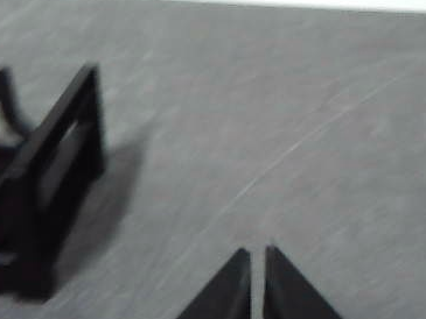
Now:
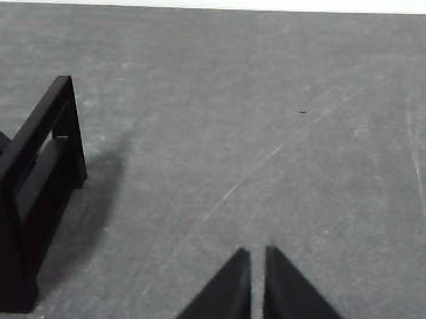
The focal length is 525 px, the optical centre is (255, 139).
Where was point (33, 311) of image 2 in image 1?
[49, 301]
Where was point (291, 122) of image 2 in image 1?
[309, 119]
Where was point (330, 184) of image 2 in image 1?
[347, 182]
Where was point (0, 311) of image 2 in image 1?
[17, 300]
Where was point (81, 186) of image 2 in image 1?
[100, 177]
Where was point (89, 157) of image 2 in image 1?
[109, 148]
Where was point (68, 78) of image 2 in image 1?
[90, 70]
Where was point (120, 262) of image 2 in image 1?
[137, 253]
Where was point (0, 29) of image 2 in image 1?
[24, 17]
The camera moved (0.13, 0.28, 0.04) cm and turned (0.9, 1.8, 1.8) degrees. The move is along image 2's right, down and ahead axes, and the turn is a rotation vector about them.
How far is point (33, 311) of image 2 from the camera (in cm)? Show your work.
Match in image 1: (49, 301)
Lens distortion: small
Without the rotation = (49, 301) rotated by (-0.9, -1.8, -1.8) degrees = (34, 319)
Disparity in y = 319 - 311 = 8 px, too small to triangulate
Depth by eye ≈ 26.7 cm
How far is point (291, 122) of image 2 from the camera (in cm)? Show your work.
Match in image 1: (309, 119)
Lens distortion: small
Without the rotation = (309, 119) rotated by (-0.9, -1.8, -1.8) degrees = (292, 126)
Disparity in y = 126 - 122 = 4 px, too small to triangulate
Depth by eye ≈ 44.9 cm
